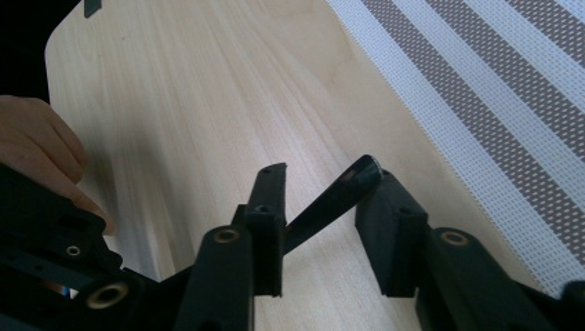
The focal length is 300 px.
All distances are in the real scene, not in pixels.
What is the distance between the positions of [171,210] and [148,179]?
34mm

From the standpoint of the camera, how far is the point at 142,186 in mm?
212

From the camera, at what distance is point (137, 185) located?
215 mm

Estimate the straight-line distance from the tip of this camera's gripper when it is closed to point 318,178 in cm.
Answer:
4.3

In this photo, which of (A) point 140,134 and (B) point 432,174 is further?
(A) point 140,134

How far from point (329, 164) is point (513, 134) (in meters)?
0.080

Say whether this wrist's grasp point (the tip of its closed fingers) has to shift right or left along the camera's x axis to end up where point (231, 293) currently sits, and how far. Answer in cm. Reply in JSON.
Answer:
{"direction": "left", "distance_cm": 1.9}

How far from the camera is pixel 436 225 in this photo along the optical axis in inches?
5.00

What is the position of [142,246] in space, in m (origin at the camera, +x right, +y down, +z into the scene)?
(-0.100, 0.054, 0.200)

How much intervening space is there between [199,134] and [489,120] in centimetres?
16.2

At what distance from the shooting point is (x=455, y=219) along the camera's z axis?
124 millimetres

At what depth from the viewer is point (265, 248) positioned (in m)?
0.073

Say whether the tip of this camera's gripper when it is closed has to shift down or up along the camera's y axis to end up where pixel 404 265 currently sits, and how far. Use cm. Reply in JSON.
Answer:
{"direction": "down", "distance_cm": 1.8}

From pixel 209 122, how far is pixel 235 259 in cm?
15.2

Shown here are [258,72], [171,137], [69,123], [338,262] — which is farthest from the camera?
[69,123]

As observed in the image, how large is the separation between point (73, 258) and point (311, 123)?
0.126m

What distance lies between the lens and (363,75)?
156mm

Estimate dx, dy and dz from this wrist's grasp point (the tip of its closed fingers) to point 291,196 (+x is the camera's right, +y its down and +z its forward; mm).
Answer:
(-9, 10, 47)

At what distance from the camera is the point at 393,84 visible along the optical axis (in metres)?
0.148

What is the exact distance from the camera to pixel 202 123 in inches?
7.87

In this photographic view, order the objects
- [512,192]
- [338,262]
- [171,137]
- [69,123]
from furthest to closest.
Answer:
[69,123], [171,137], [338,262], [512,192]

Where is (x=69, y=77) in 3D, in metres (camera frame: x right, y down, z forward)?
(-0.218, -0.086, 0.292)

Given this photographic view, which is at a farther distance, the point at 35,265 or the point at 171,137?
the point at 171,137

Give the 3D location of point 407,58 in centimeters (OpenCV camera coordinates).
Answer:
(5.7, -5.3, 14.8)

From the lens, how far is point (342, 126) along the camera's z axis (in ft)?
0.510

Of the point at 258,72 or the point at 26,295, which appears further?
the point at 258,72
